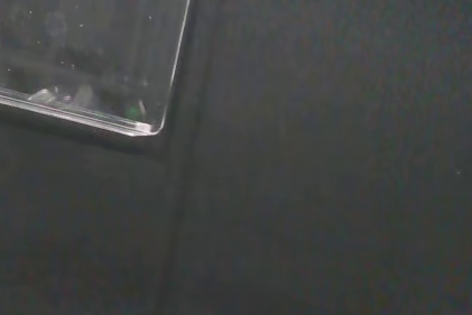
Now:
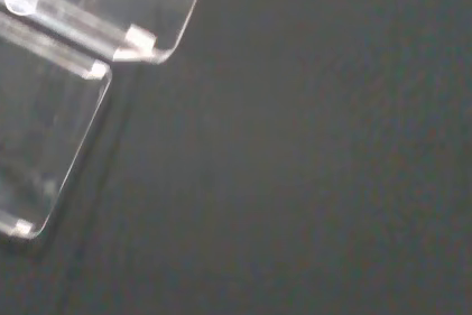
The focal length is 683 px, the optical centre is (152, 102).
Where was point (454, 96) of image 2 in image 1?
out of view
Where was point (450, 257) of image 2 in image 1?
out of view
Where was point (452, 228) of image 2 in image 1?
out of view
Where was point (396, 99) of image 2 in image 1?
out of view
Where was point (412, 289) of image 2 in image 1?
out of view
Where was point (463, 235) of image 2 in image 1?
out of view
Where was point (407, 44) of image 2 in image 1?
out of view
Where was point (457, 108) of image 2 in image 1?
out of view
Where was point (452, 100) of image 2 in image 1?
out of view
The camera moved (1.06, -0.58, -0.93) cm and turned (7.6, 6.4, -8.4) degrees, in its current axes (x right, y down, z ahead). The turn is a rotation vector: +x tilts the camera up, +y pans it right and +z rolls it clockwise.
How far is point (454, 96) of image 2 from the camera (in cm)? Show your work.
In image 1: out of view, so can't triangulate
Depth by eye ≈ 43.8 cm
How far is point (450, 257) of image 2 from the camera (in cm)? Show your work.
In image 1: out of view, so can't triangulate
Depth by eye ≈ 39.6 cm
